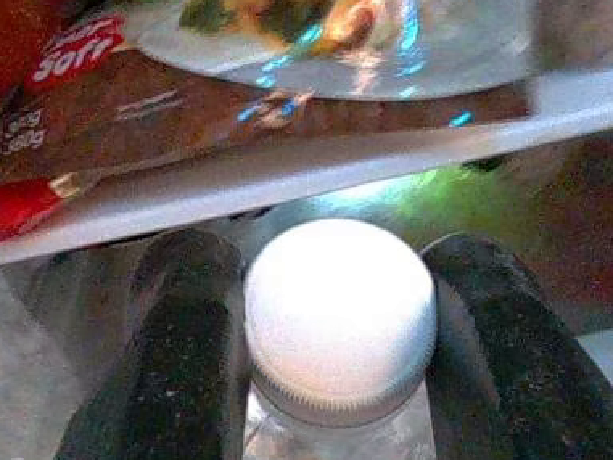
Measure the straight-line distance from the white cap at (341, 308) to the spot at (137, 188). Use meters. They're about 0.133 m apart.
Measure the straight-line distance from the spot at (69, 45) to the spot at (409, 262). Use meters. They're about 0.180 m apart.
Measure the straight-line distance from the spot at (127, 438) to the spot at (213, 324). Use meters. They're about 0.018 m apart.
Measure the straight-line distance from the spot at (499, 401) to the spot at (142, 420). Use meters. They're about 0.034 m apart.
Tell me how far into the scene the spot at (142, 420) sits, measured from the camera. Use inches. Its depth is about 2.4 in.
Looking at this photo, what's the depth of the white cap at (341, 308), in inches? The depth is 3.4 in.
